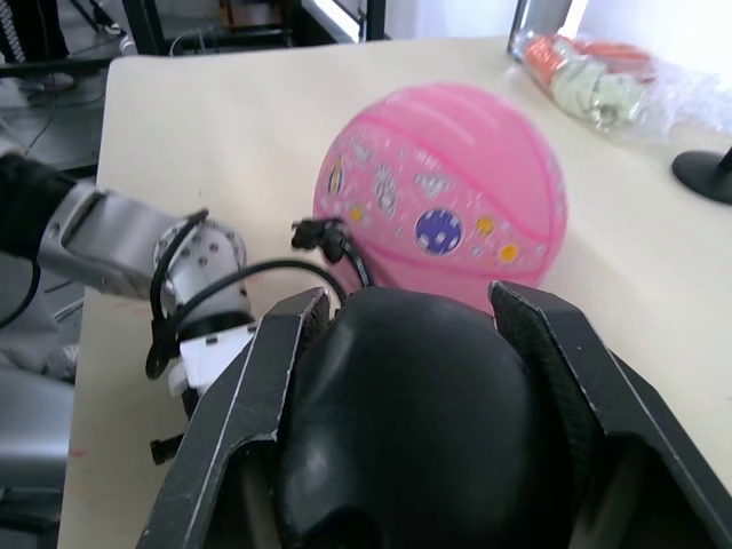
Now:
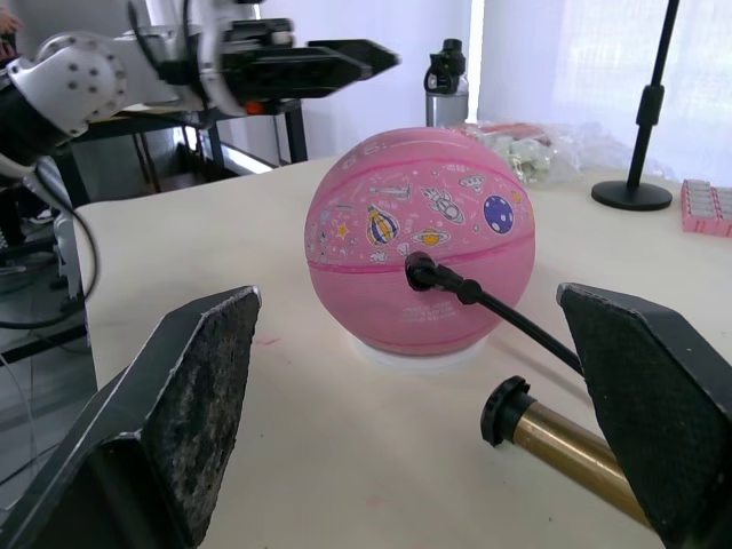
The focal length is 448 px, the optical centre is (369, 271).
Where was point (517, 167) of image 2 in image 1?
[596, 109]
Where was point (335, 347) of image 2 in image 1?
hidden
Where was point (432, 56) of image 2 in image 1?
out of view
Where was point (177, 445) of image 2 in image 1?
on the gripper
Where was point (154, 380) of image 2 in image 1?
on the gripper
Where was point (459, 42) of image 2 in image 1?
out of view
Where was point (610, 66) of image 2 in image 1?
out of view
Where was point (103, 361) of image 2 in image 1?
hidden
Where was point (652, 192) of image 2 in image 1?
out of view
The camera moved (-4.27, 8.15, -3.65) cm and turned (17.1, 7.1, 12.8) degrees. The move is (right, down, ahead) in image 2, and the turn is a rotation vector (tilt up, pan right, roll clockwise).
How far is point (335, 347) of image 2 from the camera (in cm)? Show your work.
In image 1: hidden, so can't triangulate
Estimated depth ≈ 37.4 cm
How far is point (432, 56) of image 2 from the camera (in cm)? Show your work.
In image 1: out of view, so can't triangulate
Estimated depth ≈ 85.3 cm
